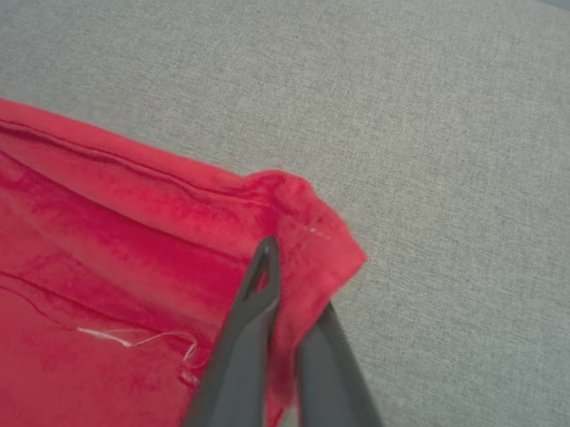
(1) Depth comparison between pixel (431,404) and pixel (389,132): which is farther?
Solution: Pixel (389,132).
(2) Along the viewing direction, how far away is pixel (389,88)?
Solution: 23 cm.
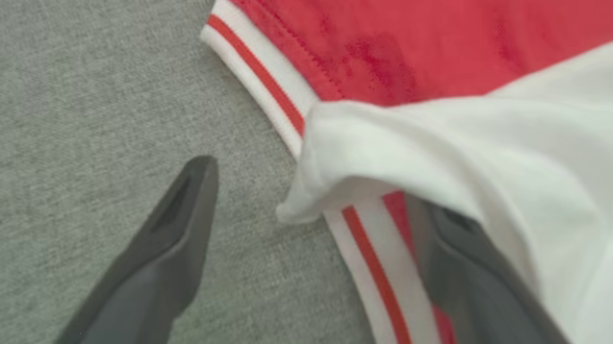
(3) Depth comparison between pixel (88,136) and pixel (472,171): which is farther?
Solution: Pixel (88,136).
(4) Along the viewing direction, how far away is pixel (610,14)?
Solution: 15 cm.
